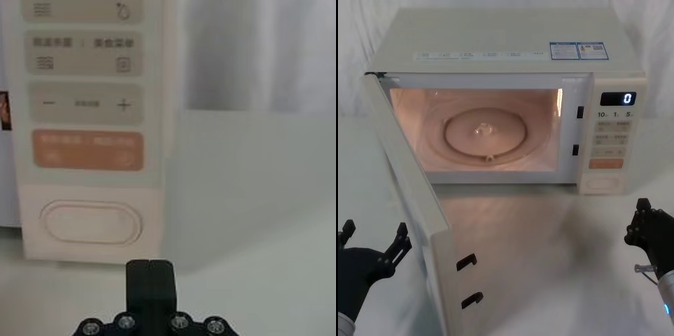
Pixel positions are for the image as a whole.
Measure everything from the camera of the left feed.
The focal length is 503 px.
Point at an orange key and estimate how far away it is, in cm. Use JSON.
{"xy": [89, 149], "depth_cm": 26.6}
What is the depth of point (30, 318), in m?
0.273
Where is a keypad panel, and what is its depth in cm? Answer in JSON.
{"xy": [89, 223], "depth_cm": 28.4}
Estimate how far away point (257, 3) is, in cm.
58.0
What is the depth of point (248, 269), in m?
0.311
